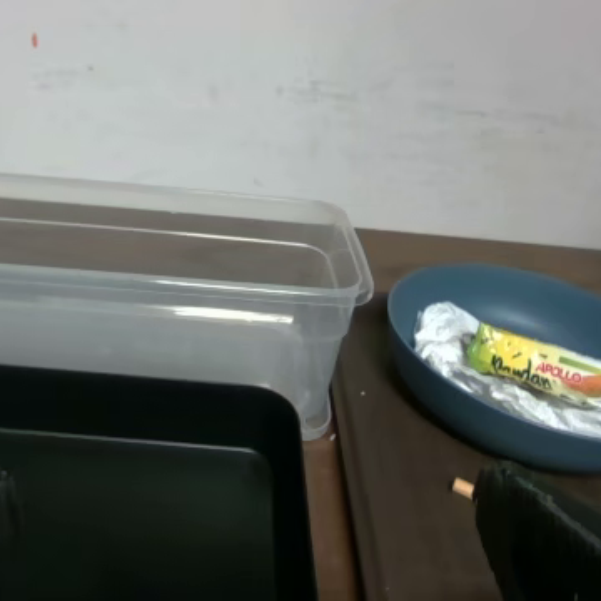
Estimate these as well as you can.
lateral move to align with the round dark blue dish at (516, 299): right 22.2 cm
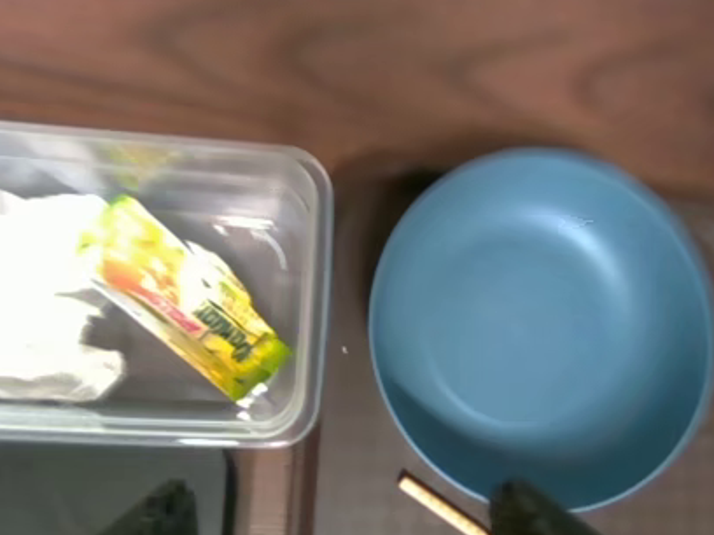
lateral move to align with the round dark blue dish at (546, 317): right 13.4 cm
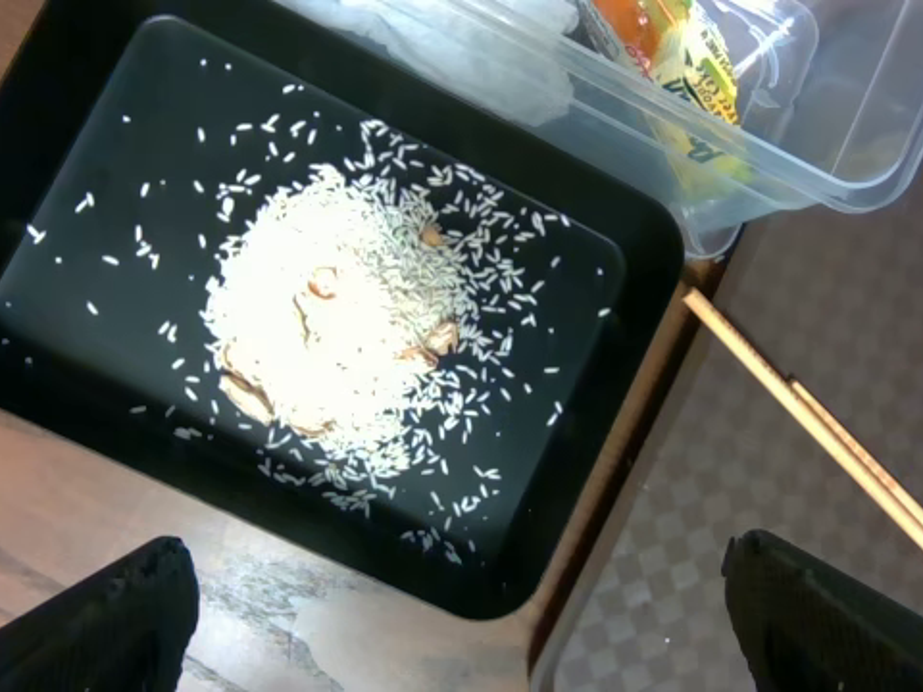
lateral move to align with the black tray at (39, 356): left 18.0 cm
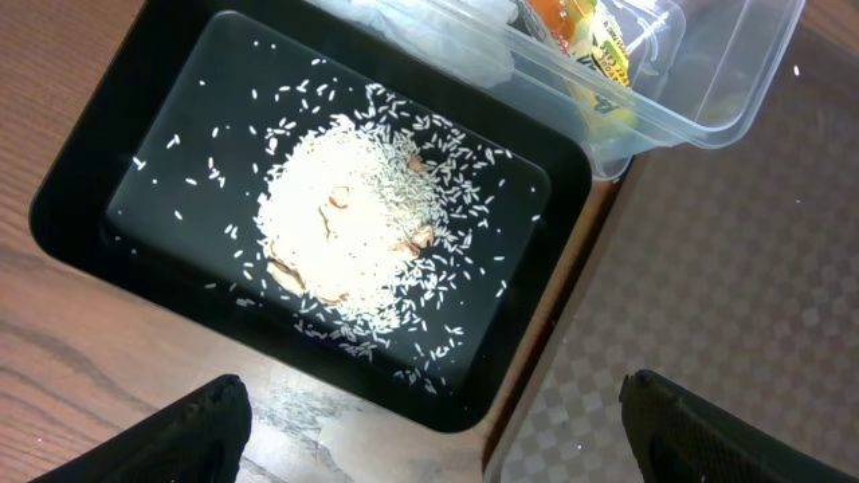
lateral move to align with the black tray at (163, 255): left 16.7 cm
